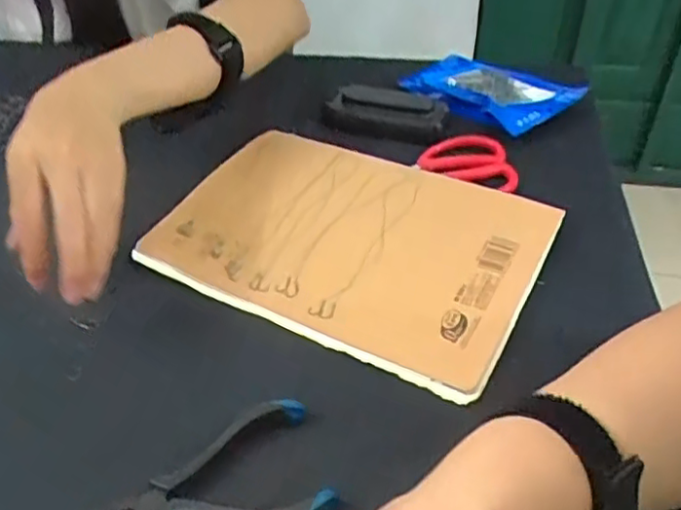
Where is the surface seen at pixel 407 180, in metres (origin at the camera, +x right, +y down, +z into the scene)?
(0.053, -0.059, 0.511)

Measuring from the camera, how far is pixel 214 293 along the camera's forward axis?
43.9cm

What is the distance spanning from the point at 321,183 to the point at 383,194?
50 millimetres

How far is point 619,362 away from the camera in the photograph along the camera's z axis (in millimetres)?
301

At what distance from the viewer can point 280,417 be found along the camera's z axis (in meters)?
0.353

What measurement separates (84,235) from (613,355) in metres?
0.293

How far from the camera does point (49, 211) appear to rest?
1.233ft

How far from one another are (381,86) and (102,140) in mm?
301

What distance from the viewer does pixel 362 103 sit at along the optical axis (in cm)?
60.9

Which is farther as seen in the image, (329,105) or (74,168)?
(329,105)

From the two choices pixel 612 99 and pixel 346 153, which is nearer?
pixel 346 153

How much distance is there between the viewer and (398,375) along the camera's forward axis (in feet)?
1.256

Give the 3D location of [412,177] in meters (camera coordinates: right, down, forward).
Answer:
(0.058, -0.062, 0.516)

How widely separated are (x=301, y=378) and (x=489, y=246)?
163 mm

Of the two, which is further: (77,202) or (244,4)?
(244,4)

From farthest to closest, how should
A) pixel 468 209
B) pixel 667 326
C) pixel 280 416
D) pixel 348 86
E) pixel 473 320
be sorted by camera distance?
pixel 348 86 > pixel 468 209 > pixel 473 320 > pixel 280 416 > pixel 667 326

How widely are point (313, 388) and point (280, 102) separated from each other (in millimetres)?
327

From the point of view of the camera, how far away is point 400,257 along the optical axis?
0.444 m

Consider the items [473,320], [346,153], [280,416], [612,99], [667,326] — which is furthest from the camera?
[612,99]

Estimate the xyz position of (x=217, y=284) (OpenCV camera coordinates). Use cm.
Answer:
(-8.4, 2.0, 44.3)

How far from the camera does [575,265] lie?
1.539ft

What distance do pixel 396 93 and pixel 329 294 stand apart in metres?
0.261

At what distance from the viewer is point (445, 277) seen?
429mm
